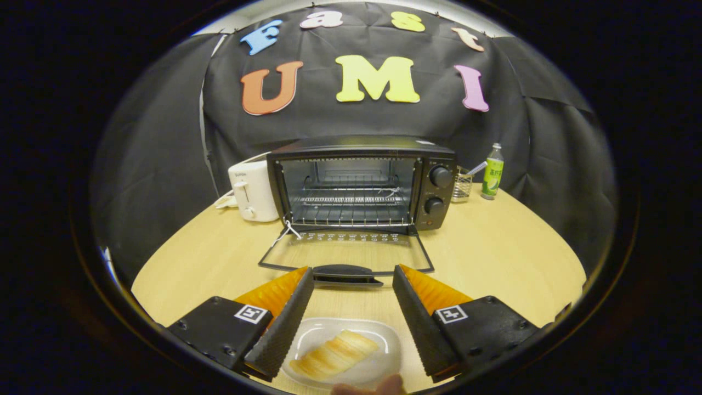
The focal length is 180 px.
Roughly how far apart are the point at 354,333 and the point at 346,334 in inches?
0.45

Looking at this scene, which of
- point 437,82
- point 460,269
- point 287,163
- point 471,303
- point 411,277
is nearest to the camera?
point 471,303

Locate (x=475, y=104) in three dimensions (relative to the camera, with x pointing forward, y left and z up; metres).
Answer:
(0.551, -0.551, 0.527)

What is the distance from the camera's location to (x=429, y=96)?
1.899 feet

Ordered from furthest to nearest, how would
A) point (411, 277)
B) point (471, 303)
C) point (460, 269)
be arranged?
1. point (460, 269)
2. point (411, 277)
3. point (471, 303)

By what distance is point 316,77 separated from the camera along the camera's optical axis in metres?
0.552

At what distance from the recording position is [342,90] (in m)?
0.583

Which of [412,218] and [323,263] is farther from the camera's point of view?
[412,218]

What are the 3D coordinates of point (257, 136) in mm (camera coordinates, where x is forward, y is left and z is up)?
(647, 427, 343)

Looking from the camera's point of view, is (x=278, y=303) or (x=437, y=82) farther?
(x=437, y=82)

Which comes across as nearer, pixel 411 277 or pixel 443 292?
pixel 443 292

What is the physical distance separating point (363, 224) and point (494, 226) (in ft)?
1.055

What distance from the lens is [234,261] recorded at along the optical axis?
0.267 metres

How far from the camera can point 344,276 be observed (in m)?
0.210

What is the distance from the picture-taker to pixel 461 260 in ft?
0.850

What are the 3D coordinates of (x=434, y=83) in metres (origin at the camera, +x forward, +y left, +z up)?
(0.549, -0.347, 0.608)

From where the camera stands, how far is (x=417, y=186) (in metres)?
0.286

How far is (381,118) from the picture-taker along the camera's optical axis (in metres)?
0.630

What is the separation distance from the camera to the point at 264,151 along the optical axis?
0.678 m

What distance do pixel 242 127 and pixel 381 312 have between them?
896 mm

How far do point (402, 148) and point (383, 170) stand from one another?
0.766 ft

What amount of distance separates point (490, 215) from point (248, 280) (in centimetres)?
56.8

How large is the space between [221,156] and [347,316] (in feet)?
3.058
